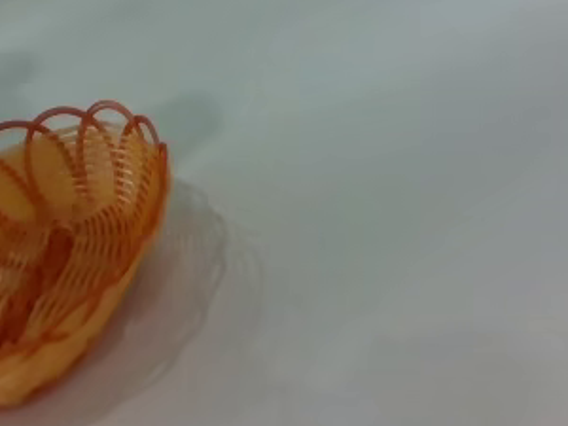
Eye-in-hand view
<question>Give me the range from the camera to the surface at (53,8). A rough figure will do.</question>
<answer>About 80 cm.</answer>
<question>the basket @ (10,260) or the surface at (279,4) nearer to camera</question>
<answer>The closer one is the basket @ (10,260).</answer>
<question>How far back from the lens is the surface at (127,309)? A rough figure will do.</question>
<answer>Looks like 53 cm.</answer>
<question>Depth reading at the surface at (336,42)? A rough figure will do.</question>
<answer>Maybe 69 cm.</answer>
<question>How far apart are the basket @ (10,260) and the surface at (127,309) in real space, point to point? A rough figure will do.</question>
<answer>The distance is about 7 cm.</answer>
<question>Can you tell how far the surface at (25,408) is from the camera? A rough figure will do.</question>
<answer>About 49 cm from the camera.</answer>
